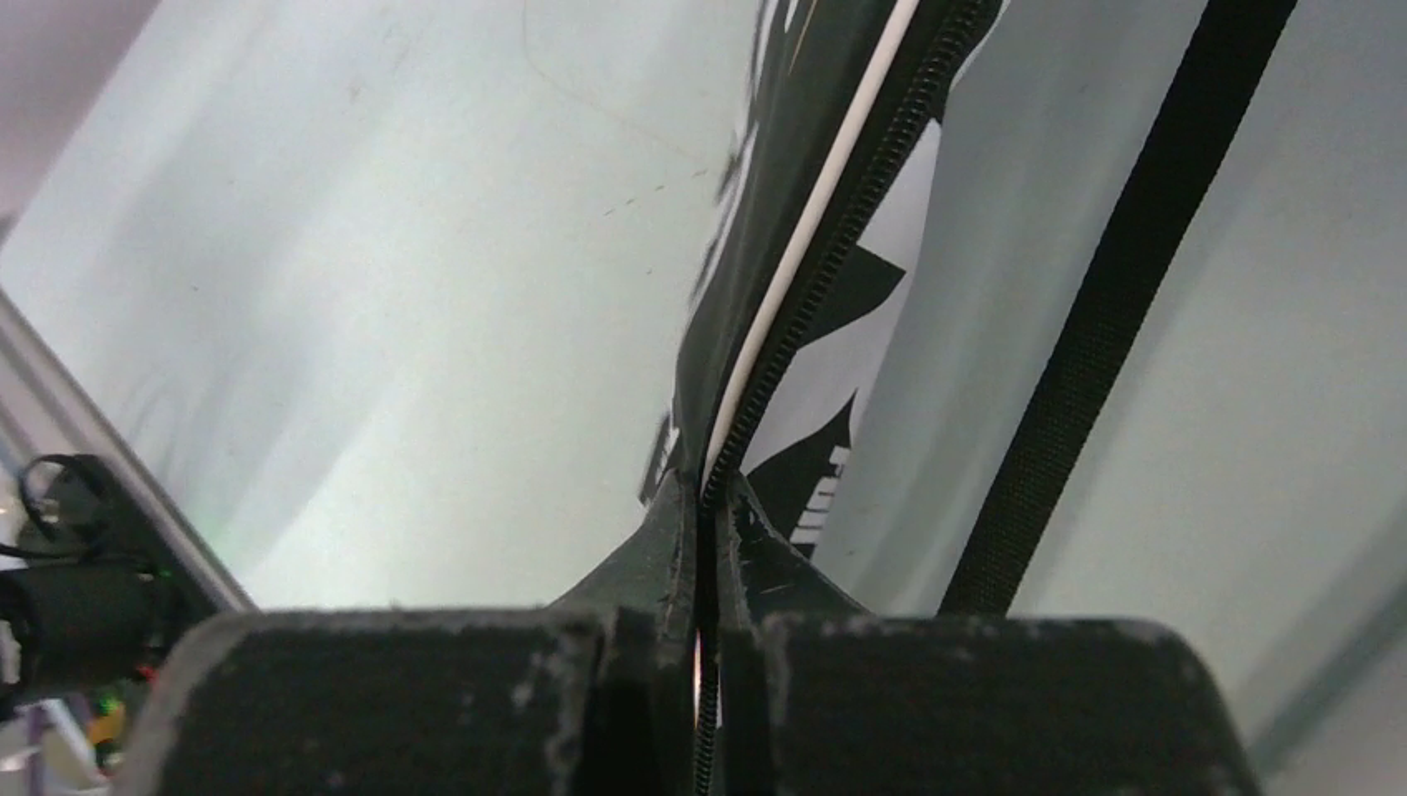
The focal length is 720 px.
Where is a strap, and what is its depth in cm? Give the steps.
Position in the image: (1170, 156)
Edges: (1080, 290), (1142, 318)
Apparent size = √((1142 - 1080)² + (318 - 290)²) = 68 px
True size ≈ 2.4 cm
Distance = focal length · true size / apparent size = 720 · 2.4 / 68 = 25.4 cm
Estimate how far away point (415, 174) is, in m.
0.361
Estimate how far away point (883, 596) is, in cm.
27.6
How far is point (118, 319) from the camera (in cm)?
41.1
